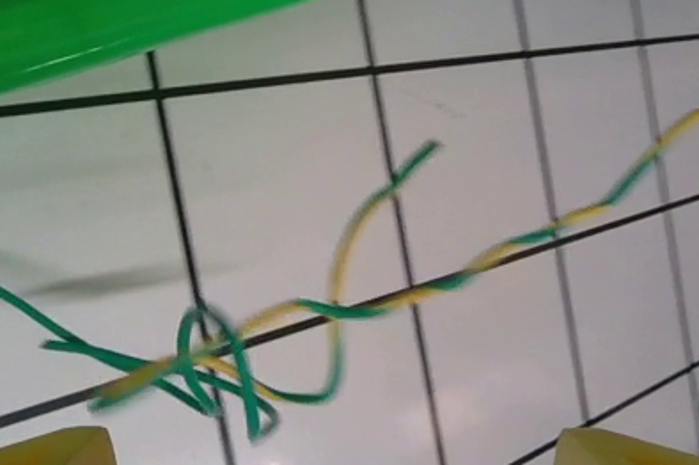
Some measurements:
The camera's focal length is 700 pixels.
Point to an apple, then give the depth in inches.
The camera can't see the apple from here.
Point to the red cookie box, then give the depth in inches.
I can't spot any red cookie box.
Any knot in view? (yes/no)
Yes
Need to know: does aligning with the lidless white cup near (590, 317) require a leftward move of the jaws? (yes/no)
There isn't a lidless white cup in this view.
